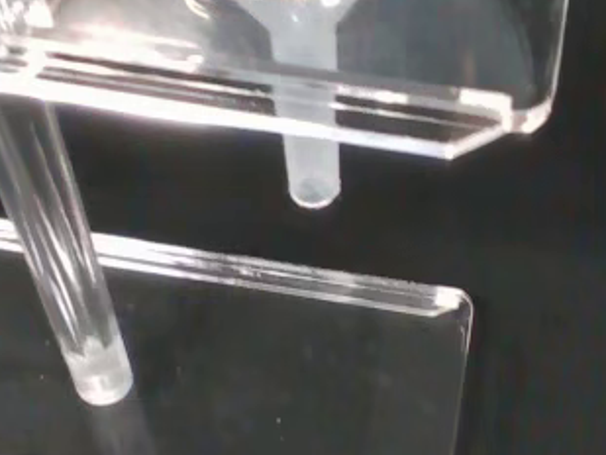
[request] Of the spot at x=430, y=142 and the spot at x=440, y=404, which lies nearer to the camera?
[reply] The spot at x=430, y=142.
[request] What's the spatial distance between the spot at x=597, y=63 and the spot at x=567, y=275 (inches)? No need to be exact.
[reply] Approx. 3 inches.
[request] distance camera the spot at x=597, y=63
(Unit: inches) No need to be exact.
[reply] Approx. 16 inches.
[request] What depth would a depth sensor at the camera report for the spot at x=144, y=259 (inches)? No need to be exact.
[reply] Approx. 14 inches.
[request] What's the camera depth reading for the spot at x=473, y=191 (inches)? No need to be exact.
[reply] Approx. 15 inches.
